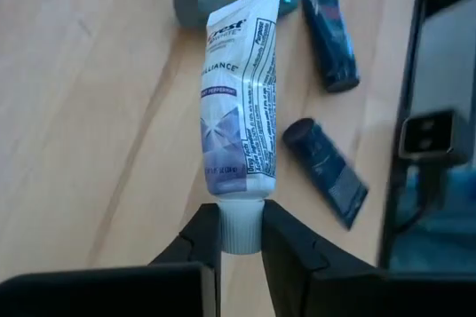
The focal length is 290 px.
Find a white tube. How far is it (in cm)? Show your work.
Pixel: (239, 69)
Endpoints: (201, 124), (275, 125)
Size in the image = √((275 - 201)² + (125 - 124)²) = 74 px
Actual size ≈ 2.8 cm
Distance from the camera = focal length × actual size / size in the image = 290 × 2.8 / 74 = 11.0 cm
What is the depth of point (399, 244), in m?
0.27
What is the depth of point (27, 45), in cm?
17.0
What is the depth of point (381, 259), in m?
0.26
